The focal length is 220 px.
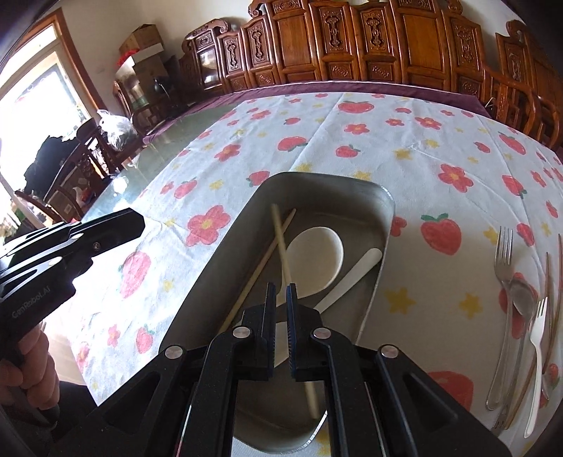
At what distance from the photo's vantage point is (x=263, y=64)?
1023 mm

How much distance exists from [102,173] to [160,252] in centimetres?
140.0

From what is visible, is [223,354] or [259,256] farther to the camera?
[259,256]

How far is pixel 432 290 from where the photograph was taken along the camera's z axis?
149 mm

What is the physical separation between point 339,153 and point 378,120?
14.1 cm

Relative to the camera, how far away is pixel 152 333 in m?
0.195

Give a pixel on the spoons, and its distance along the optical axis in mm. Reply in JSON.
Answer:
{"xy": [316, 256], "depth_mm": 177}

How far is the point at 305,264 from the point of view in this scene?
17.9cm

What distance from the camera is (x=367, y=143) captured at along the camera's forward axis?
292 mm

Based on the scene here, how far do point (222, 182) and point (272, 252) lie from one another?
0.170m

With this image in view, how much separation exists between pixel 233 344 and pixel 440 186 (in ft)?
0.901

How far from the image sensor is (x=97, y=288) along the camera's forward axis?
0.880ft

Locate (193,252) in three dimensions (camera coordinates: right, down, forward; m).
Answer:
(-0.107, 0.018, 0.251)

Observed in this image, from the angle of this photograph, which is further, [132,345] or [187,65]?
[187,65]

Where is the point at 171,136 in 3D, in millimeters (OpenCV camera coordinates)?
(-376, -349, 621)

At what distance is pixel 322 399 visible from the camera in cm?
12.6

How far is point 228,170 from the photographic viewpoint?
13.45 inches

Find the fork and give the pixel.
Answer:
(503,260)

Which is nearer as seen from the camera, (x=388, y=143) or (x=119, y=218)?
(x=119, y=218)
